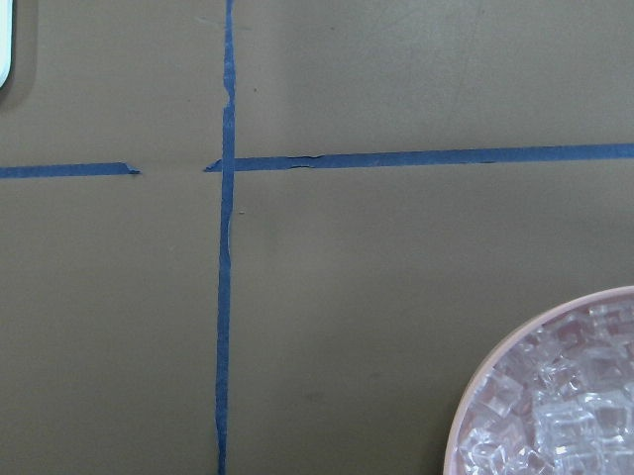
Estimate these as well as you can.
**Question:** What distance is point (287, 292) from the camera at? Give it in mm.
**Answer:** 341 millimetres

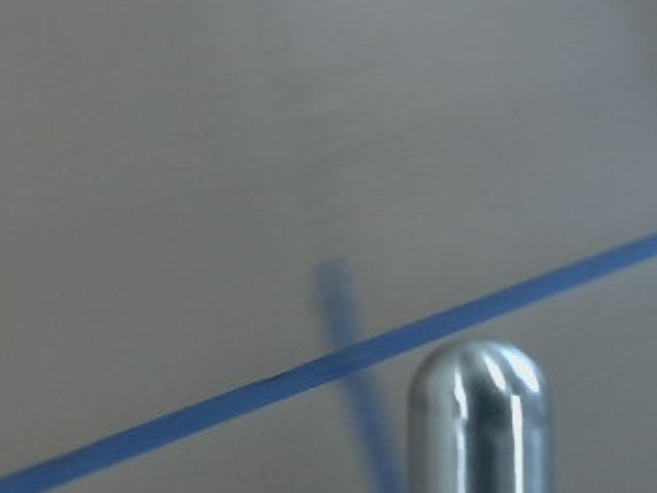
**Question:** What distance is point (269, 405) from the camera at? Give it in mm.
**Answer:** 311 millimetres

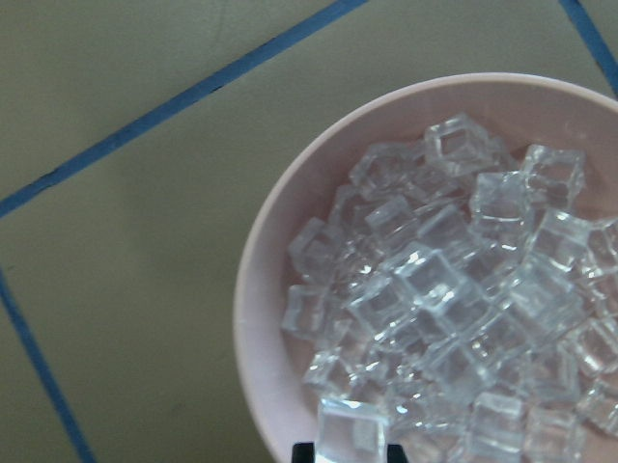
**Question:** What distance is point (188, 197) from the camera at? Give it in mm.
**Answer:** 289 millimetres

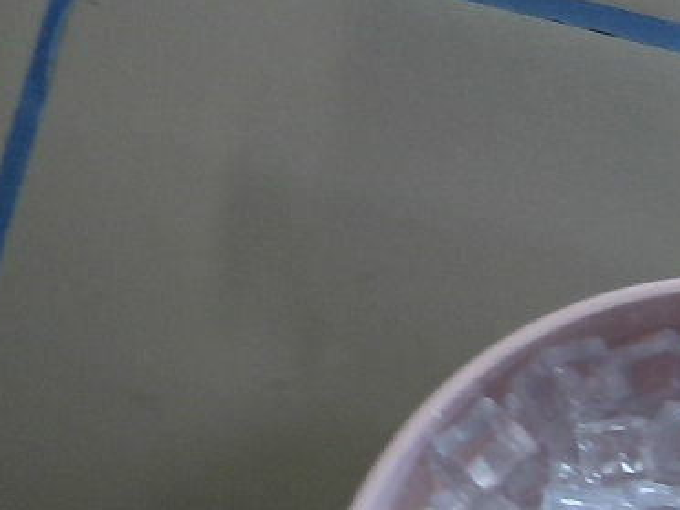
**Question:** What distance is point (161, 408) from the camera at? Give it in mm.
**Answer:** 310 millimetres

